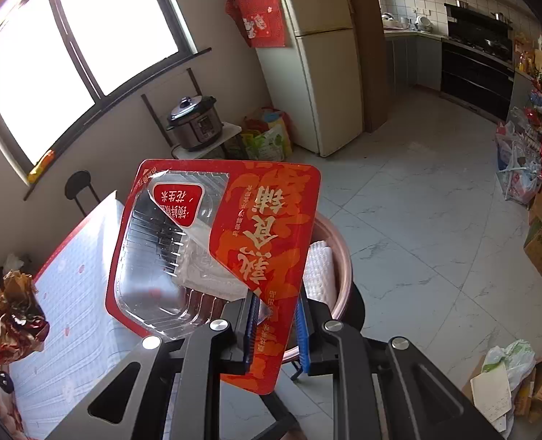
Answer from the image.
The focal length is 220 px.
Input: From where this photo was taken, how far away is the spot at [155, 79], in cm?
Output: Roughly 104 centimeters
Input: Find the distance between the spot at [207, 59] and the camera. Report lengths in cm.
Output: Roughly 115 centimeters
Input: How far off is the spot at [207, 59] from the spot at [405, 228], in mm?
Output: Roughly 1575 millimeters
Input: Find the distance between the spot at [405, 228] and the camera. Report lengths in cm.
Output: Roughly 100 centimeters
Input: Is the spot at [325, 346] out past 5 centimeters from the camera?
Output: Yes
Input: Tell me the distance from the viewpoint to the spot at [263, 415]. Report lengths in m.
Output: Roughly 0.63 meters
